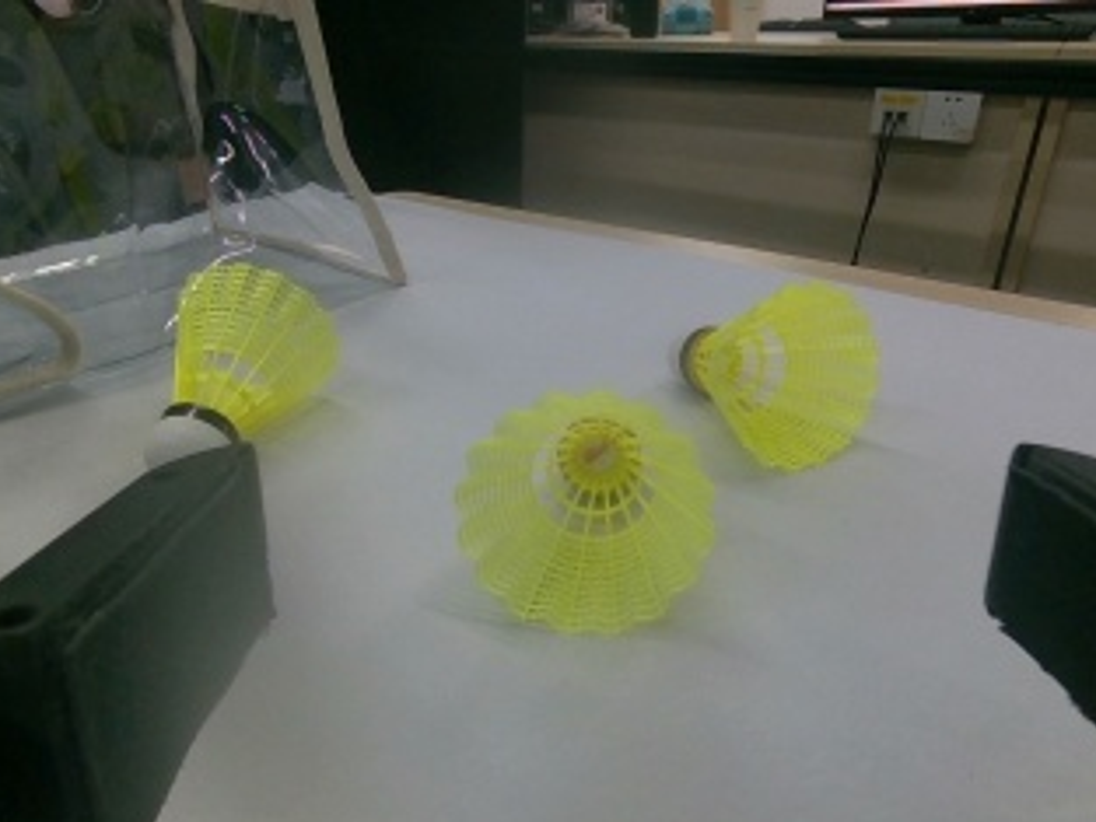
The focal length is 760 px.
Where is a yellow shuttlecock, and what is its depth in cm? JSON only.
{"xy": [786, 365], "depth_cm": 29.4}
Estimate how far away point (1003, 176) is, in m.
1.309
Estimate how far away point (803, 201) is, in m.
1.516
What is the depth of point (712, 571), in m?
0.219
